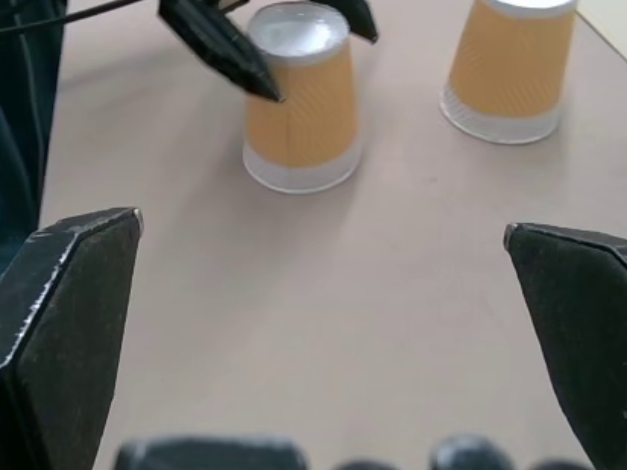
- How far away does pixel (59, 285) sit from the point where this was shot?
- Estimated at 6.6 cm.
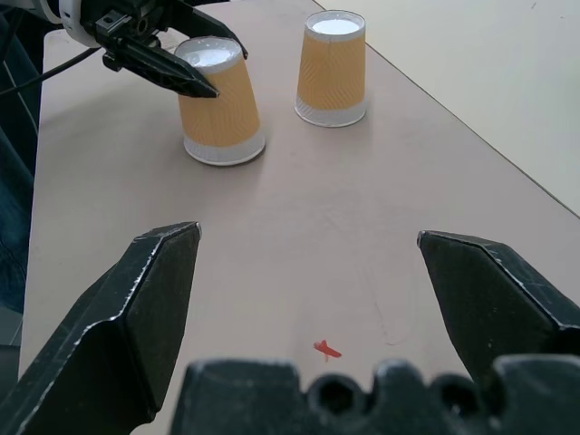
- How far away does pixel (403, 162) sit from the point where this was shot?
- Estimated at 31.5 cm.
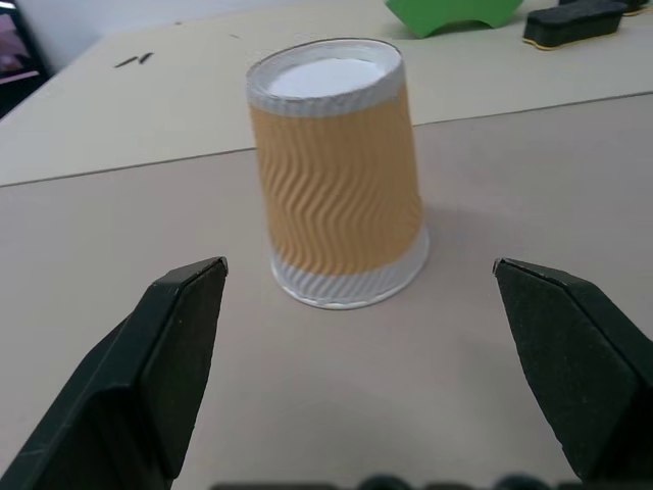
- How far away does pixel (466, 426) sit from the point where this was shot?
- Estimated at 12.0 cm.
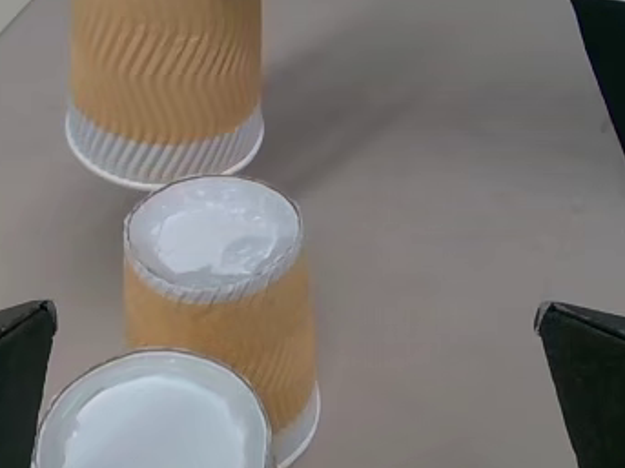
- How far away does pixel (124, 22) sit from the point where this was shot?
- Estimated at 22.8 cm.
